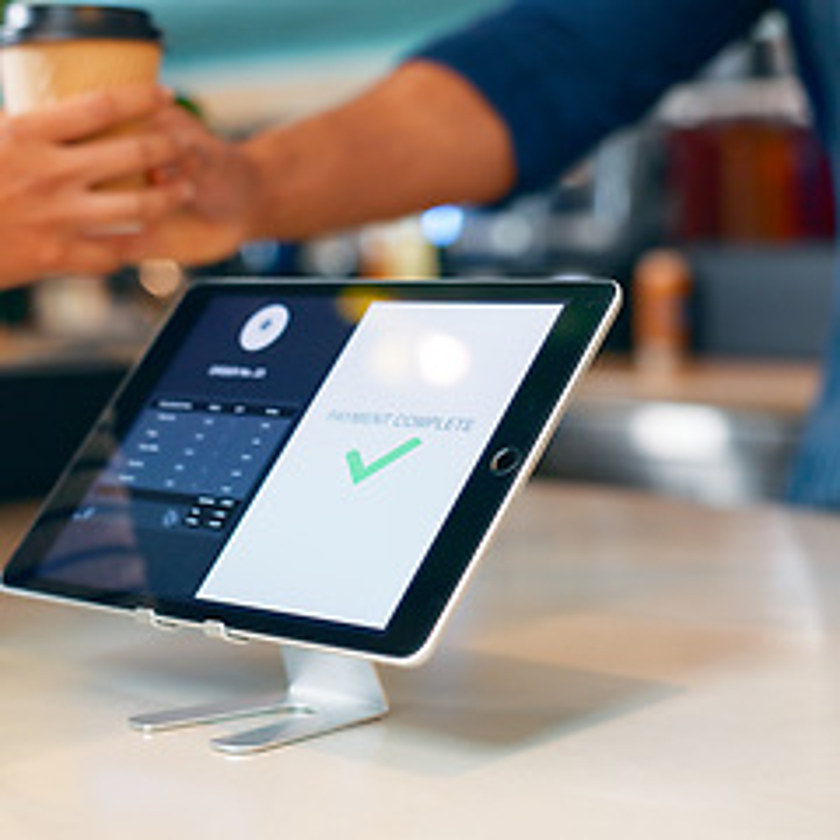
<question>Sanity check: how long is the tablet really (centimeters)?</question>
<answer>about 25.0 cm</answer>
